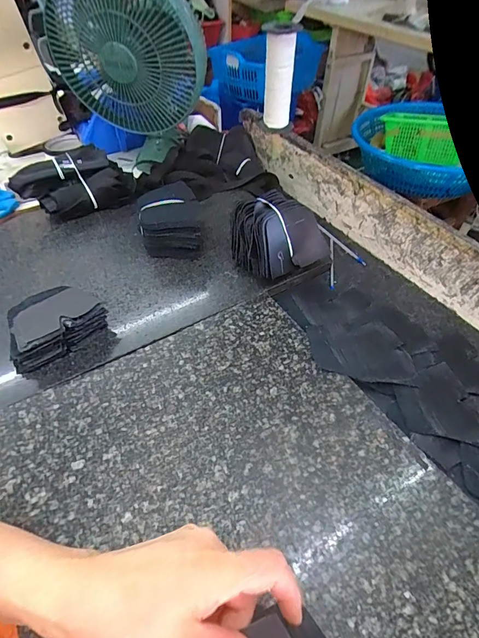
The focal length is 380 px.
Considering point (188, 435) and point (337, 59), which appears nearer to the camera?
point (188, 435)

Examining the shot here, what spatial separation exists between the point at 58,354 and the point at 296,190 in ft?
1.624

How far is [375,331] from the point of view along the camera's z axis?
18.59 inches

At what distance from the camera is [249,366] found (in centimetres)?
42.3

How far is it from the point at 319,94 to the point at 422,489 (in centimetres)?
243.5

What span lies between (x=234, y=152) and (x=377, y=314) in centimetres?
44.6

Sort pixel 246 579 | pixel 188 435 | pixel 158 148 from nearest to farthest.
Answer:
pixel 246 579, pixel 188 435, pixel 158 148

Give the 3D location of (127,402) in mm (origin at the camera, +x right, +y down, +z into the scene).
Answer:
(-115, 86, 389)

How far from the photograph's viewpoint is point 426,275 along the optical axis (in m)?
0.528

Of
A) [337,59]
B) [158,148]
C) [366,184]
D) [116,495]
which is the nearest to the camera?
[116,495]

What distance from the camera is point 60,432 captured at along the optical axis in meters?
0.366

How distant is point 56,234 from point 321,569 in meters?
0.559

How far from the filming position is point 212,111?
77.8 centimetres

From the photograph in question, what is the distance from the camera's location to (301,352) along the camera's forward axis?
43.7 cm

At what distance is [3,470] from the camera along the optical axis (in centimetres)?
34.0

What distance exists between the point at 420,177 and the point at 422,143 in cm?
10.8

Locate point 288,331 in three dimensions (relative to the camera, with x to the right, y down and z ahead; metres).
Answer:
(0.059, 0.016, 0.458)

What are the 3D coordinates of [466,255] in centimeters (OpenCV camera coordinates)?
(27.9, -7.7, 46.5)

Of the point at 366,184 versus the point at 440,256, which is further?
the point at 366,184

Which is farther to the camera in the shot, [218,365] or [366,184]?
[366,184]

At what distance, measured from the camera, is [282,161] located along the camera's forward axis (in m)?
0.701

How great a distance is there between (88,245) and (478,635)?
60.2 cm

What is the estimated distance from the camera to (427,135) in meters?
1.225
